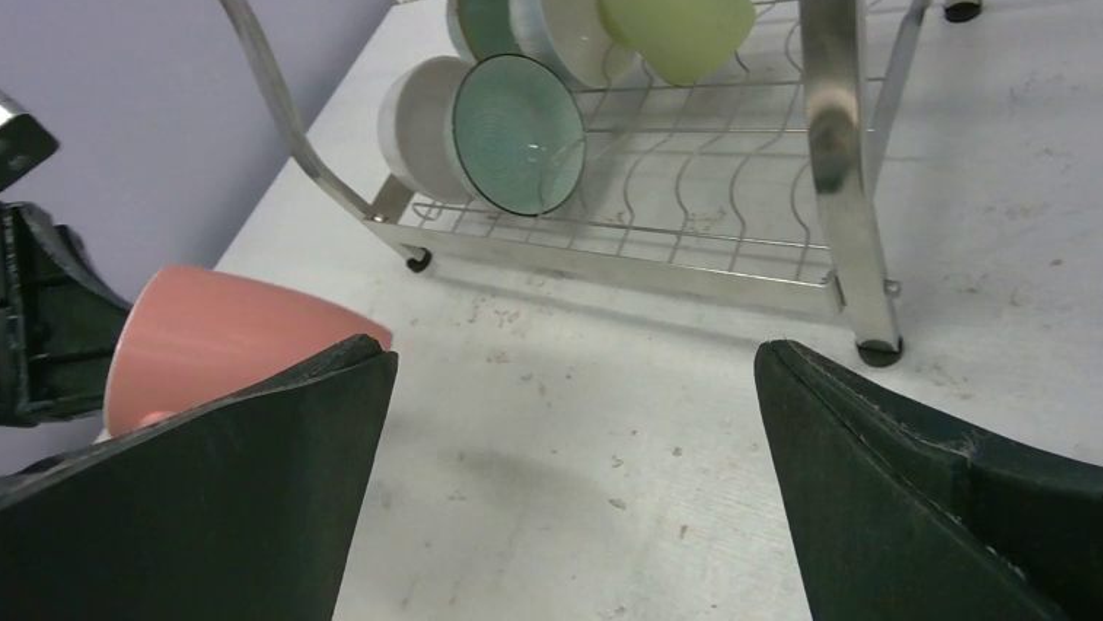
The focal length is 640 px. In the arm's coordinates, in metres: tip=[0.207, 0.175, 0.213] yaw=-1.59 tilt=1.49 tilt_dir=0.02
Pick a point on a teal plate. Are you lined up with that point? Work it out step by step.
Teal plate: at (513, 133)
Spot straight below the gripper: (777, 536)
Error right in the image ~ -0.122 m
Error up in the image ~ 0.268 m
Image right, in the arm's axes = (cos(yaw), sin(yaw)) = (cos(-1.59), sin(-1.59)) = (-0.019, -1.000)
Image up, in the arm's axes = (-sin(yaw), cos(yaw)) = (1.000, -0.019)
Move = error right * image right + error up * image up = -0.122 * (-0.019, -1.000) + 0.268 * (1.000, -0.019) = (0.270, 0.117) m
New position = tip + move = (0.207, 0.175) + (0.270, 0.117) = (0.477, 0.292) m
Length of the move = sqrt(0.270**2 + 0.117**2) = 0.294 m
Lined up (within 0.02 m)? 0.294 >= 0.02, so no
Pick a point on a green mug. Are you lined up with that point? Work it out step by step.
Green mug: at (676, 12)
Spot straight below the gripper: (777, 536)
Error right in the image ~ 0.009 m, ignoring height (the point only appears left of the landing spot because of the viewpoint)
Error up in the image ~ 0.302 m
Image right, in the arm's axes = (cos(yaw), sin(yaw)) = (cos(-1.59), sin(-1.59)) = (-0.019, -1.000)
Image up, in the arm's axes = (-sin(yaw), cos(yaw)) = (1.000, -0.019)
Move = error right * image right + error up * image up = 0.009 * (-0.019, -1.000) + 0.302 * (1.000, -0.019) = (0.302, -0.015) m
New position = tip + move = (0.207, 0.175) + (0.302, -0.015) = (0.509, 0.160) m
Length of the move = sqrt(0.302**2 + (-0.015)**2) = 0.302 m
Lined up (within 0.02 m)? 0.302 >= 0.02, so no
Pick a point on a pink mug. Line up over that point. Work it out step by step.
Pink mug: at (222, 328)
Spot straight below the gripper: (777, 536)
Error right in the image ~ -0.173 m
Error up in the image ~ 0.059 m
Image right, in the arm's axes = (cos(yaw), sin(yaw)) = (cos(-1.59), sin(-1.59)) = (-0.019, -1.000)
Image up, in the arm's axes = (-sin(yaw), cos(yaw)) = (1.000, -0.019)
Move = error right * image right + error up * image up = -0.173 * (-0.019, -1.000) + 0.059 * (1.000, -0.019) = (0.062, 0.172) m
New position = tip + move = (0.207, 0.175) + (0.062, 0.172) = (0.269, 0.347) m
Length of the move = sqrt(0.062**2 + 0.172**2) = 0.183 m
Lined up to begin with (within 0.02 m)? 0.183 >= 0.02, so no
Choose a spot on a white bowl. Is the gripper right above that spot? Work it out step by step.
White bowl: at (418, 99)
Spot straight below the gripper: (777, 536)
Error right in the image ~ -0.177 m
Error up in the image ~ 0.288 m
Image right, in the arm's axes = (cos(yaw), sin(yaw)) = (cos(-1.59), sin(-1.59)) = (-0.019, -1.000)
Image up, in the arm's axes = (-sin(yaw), cos(yaw)) = (1.000, -0.019)
Move = error right * image right + error up * image up = -0.177 * (-0.019, -1.000) + 0.288 * (1.000, -0.019) = (0.291, 0.172) m
New position = tip + move = (0.207, 0.175) + (0.291, 0.172) = (0.498, 0.347) m
Length of the move = sqrt(0.291**2 + 0.172**2) = 0.338 m
Lined up (within 0.02 m)? 0.338 >= 0.02, so no
